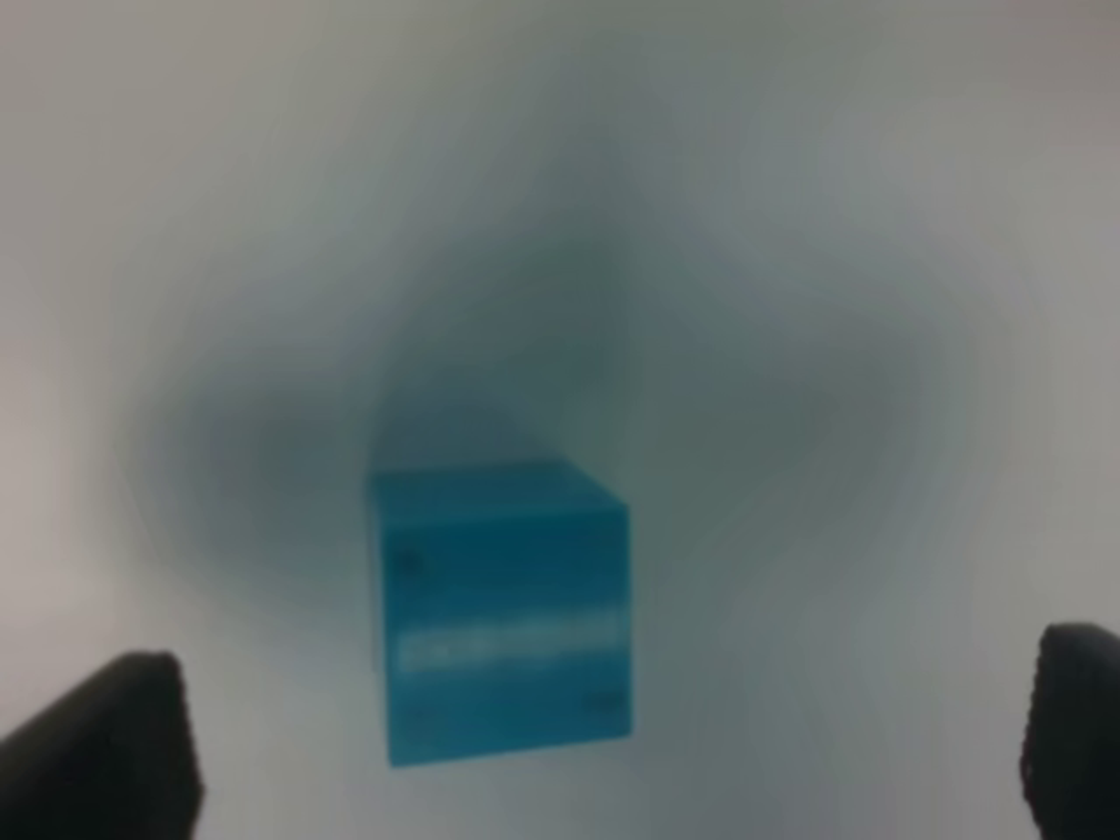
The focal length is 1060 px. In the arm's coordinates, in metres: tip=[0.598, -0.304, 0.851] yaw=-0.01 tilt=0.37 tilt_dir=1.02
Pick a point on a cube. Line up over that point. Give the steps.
Cube: pixel (503, 569)
Going straight down, the gripper lands at: (521, 604)
Error right in the image ≈ -0.003 m
Error up in the image ≈ 0.005 m
Image right, in the arm's axes = (cos(yaw), sin(yaw)) = (cos(-0.01), sin(-0.01)) = (1.000, -0.010)
Image up, in the arm's axes = (-sin(yaw), cos(yaw)) = (0.010, 1.000)
Move = error right * image right + error up * image up = -0.003 * (1.000, -0.010) + 0.005 * (0.010, 1.000) = (-0.003, 0.005) m
New position = tip + move = (0.598, -0.304) + (-0.003, 0.005) = (0.595, -0.299) m
Distance to move = sqrt((-0.003)^2 + 0.005^2) = 0.006 m
Lined up already (within 0.02 m)? 0.006 < 0.02, so yes
